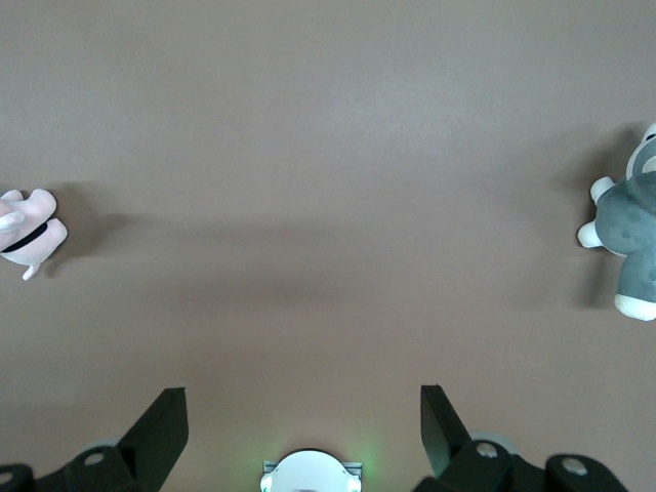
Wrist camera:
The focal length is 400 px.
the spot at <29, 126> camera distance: 62 centimetres
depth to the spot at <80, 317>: 69 centimetres
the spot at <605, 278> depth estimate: 64 centimetres
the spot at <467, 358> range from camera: 68 centimetres
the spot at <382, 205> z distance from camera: 63 centimetres
